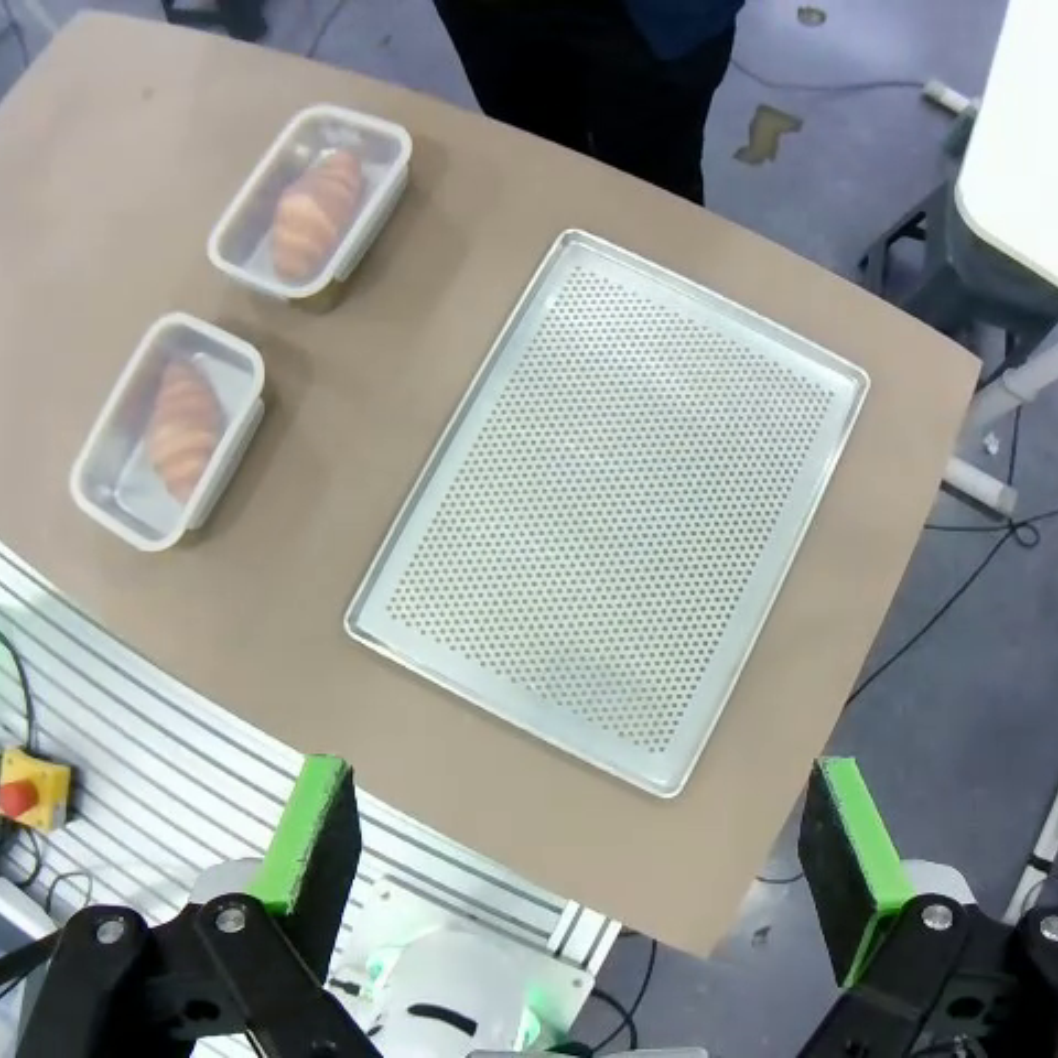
Horizontally in the image, the bread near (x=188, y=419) is, relative to the perforated tray near (x=585, y=560), to the left.
Since the perforated tray near (x=585, y=560) won't move, the container near (x=120, y=490) must go to the right in the image to meet it.
